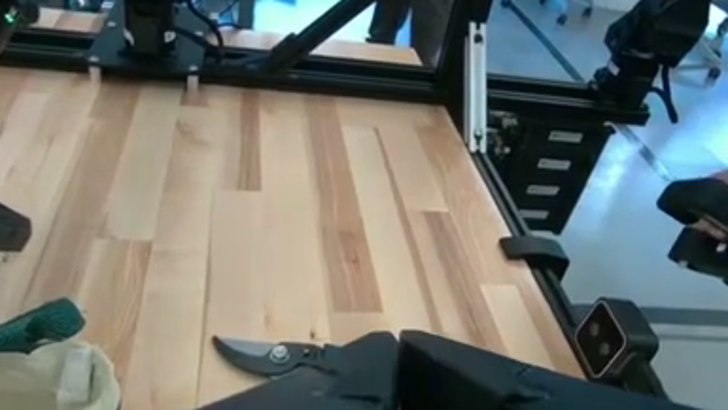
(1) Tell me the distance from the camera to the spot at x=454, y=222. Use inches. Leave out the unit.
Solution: 23.2
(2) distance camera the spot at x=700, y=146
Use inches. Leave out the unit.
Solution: 121.0
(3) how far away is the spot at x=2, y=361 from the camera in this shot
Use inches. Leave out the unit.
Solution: 8.4
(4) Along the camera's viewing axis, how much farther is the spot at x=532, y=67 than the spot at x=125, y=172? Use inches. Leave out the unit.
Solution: 109.8
